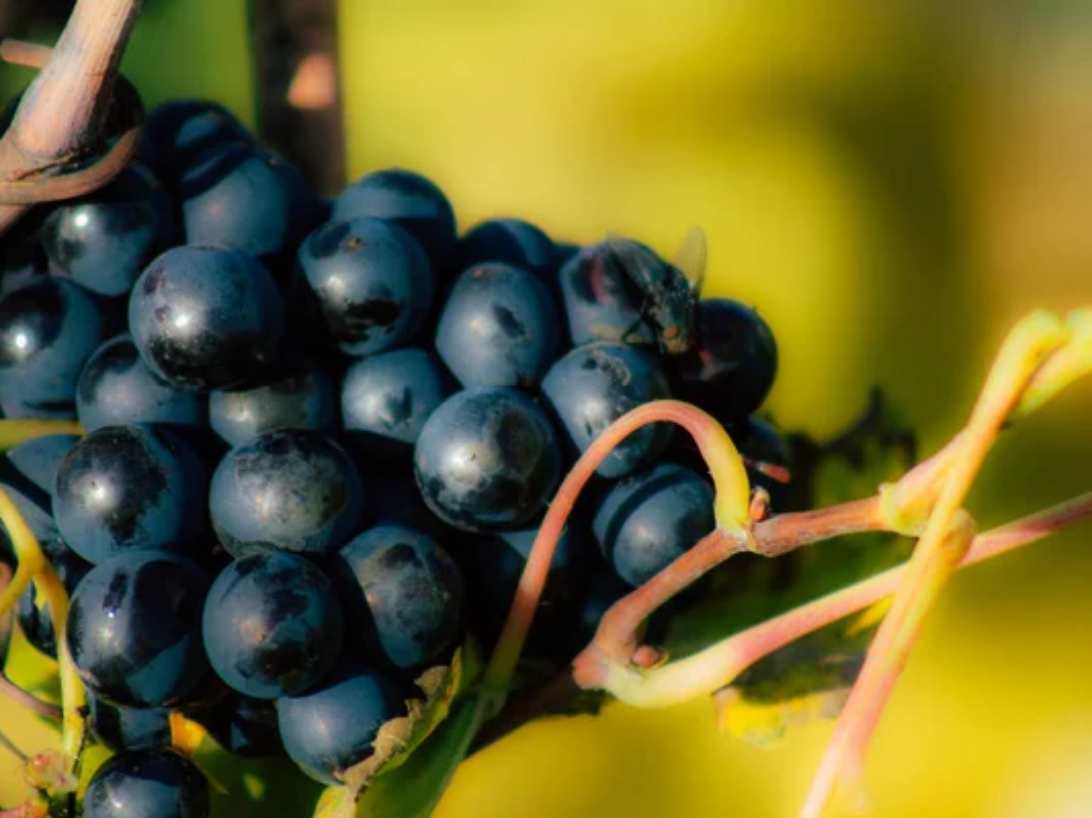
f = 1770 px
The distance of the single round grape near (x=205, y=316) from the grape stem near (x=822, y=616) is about 6.4 centimetres.
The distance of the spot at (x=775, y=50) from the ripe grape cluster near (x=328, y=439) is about 11.4 centimetres.
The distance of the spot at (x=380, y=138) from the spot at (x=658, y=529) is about 8.3 centimetres.
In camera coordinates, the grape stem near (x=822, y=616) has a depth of 16.5 centimetres.
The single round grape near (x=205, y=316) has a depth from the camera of 16.5 centimetres.
